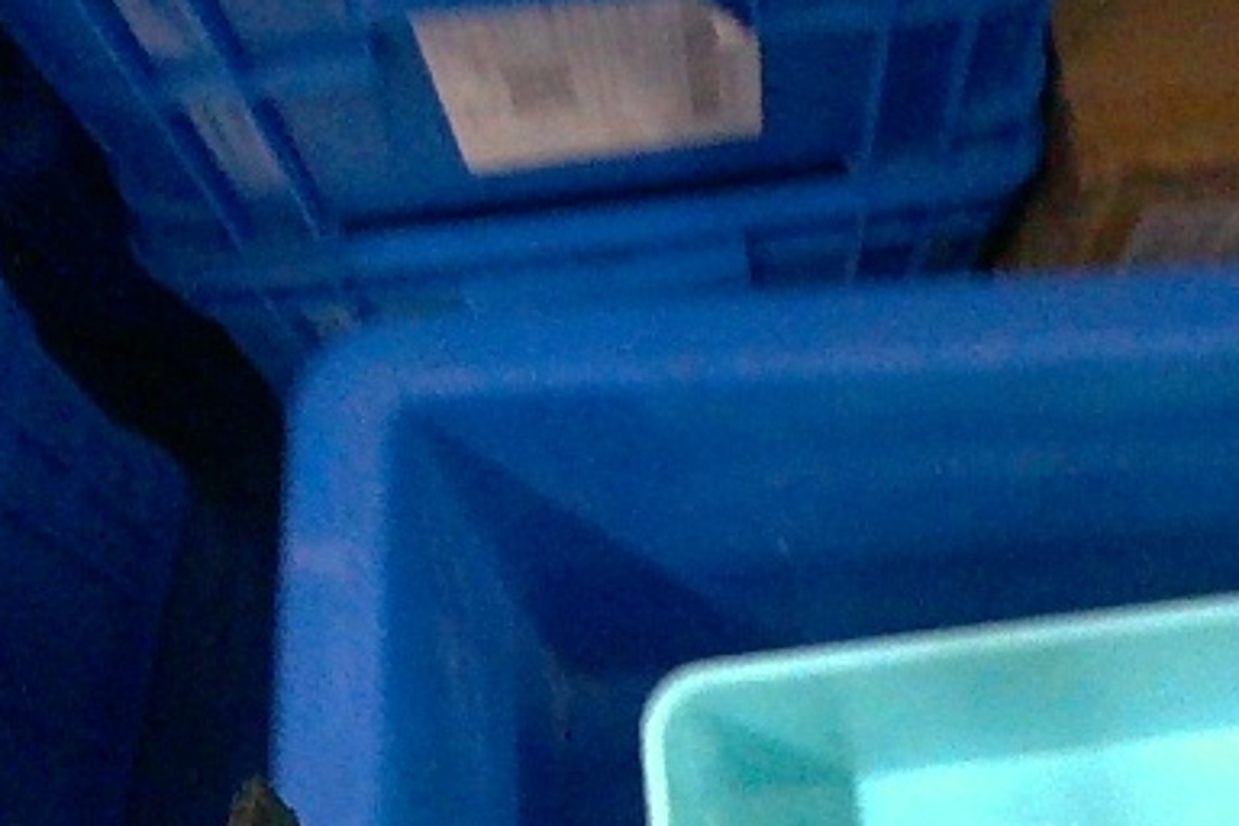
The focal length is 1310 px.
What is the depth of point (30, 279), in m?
0.476
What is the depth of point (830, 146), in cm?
43.4
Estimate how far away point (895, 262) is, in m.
0.489
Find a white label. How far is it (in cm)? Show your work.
Position in the image: (614, 75)
Opposite edges: (441, 95), (758, 59)
Apparent size = sqrt((758 - 441)^2 + (95 - 59)^2) = 319 px
Actual size: about 9.4 cm
Depth = focal length * actual size / apparent size = 1310 * 9.4 / 319 = 38.6 cm
